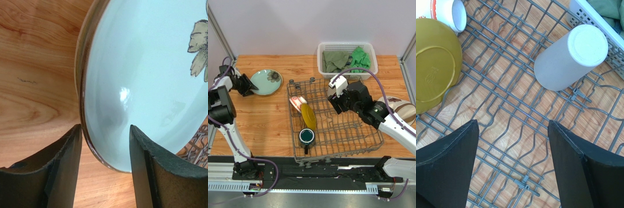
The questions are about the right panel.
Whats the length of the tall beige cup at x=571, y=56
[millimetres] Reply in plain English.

The maximum extent of the tall beige cup at x=571, y=56 is roughly 139mm.

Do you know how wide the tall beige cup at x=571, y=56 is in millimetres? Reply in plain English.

A grasp on the tall beige cup at x=571, y=56 requires a jaw opening of about 65mm.

